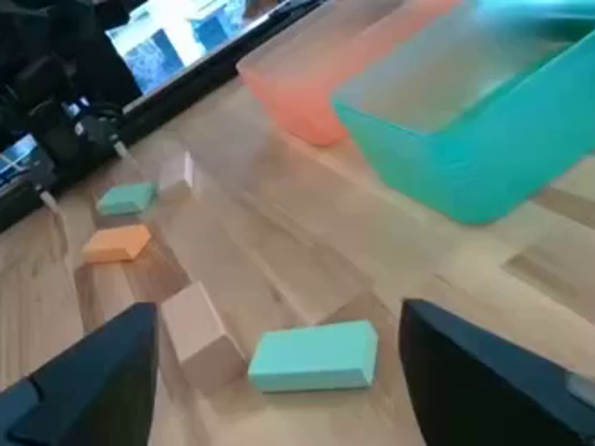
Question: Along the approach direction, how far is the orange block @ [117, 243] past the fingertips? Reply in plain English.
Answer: 370 mm in the pointing direction.

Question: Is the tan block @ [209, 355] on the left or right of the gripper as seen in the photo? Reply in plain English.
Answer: Pretty sure it's left.

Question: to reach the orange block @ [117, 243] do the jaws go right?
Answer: No

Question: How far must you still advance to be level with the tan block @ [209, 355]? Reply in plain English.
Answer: 172 mm more.

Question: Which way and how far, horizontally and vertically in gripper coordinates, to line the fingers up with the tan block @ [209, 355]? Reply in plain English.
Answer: Move 23 mm left and 120 mm down.

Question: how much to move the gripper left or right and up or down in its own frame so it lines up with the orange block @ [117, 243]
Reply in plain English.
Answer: Go 109 mm left and 137 mm down.

